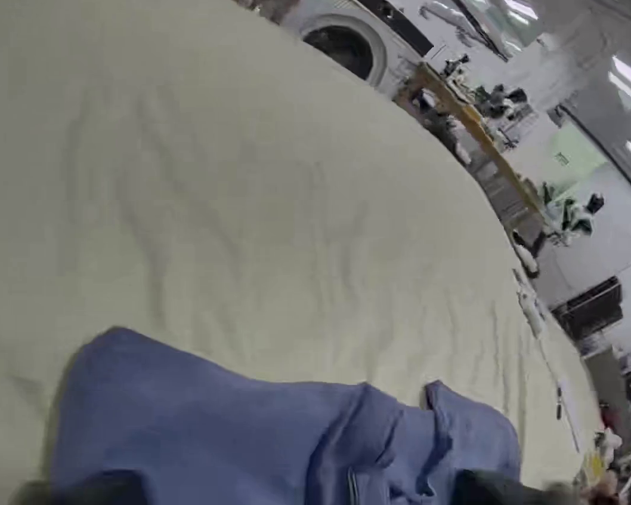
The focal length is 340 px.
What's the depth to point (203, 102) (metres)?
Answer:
It's 0.294 metres away.
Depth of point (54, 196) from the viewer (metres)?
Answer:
0.149 metres, roughly.
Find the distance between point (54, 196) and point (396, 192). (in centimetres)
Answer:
About 44.5 centimetres.
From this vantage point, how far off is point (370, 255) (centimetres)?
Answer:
33.8 centimetres, roughly.
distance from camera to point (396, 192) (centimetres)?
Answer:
Estimated at 50.5 centimetres.
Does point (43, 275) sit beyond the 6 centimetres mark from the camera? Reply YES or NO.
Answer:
YES
